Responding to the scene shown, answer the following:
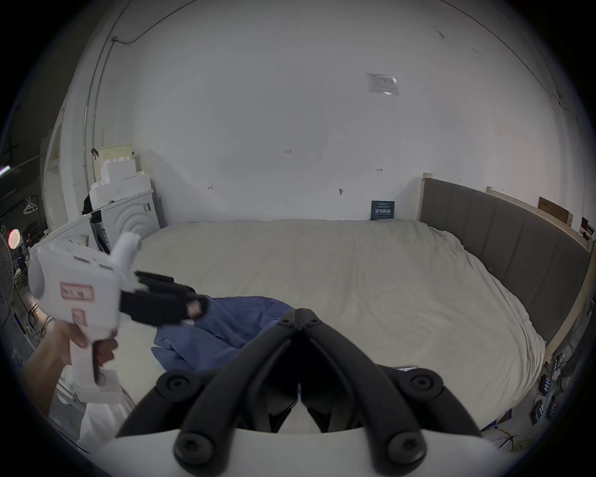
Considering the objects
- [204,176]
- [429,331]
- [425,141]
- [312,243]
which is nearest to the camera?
[429,331]

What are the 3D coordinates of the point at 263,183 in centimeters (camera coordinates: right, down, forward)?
(-24.3, -38.8, 118.8)

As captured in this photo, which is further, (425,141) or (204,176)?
(204,176)

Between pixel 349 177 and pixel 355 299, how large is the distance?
0.888m

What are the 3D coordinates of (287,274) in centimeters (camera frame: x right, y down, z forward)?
(-3.6, 12.0, 59.4)

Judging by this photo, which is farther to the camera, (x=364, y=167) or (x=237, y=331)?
(x=364, y=167)

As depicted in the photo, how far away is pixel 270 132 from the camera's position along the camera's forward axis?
3.411ft

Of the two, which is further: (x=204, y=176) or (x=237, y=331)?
(x=204, y=176)

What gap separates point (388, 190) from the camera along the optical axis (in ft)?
3.599

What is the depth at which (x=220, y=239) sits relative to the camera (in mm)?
900

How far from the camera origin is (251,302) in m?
0.464

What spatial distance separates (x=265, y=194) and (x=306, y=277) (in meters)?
0.826

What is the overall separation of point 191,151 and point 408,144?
5.325ft

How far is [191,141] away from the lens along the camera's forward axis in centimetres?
110.2

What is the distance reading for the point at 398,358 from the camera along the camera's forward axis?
0.913 feet

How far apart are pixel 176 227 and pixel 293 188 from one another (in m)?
0.937

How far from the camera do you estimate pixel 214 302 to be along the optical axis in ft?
1.480

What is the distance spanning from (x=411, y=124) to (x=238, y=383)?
4.697 feet

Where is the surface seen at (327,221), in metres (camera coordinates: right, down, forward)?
(0.189, -0.110, 1.105)

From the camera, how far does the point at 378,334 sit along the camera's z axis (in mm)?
346

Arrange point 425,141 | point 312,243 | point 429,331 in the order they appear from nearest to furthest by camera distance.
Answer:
point 429,331
point 312,243
point 425,141

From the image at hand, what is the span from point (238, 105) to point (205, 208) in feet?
2.792

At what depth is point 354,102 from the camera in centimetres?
89.0
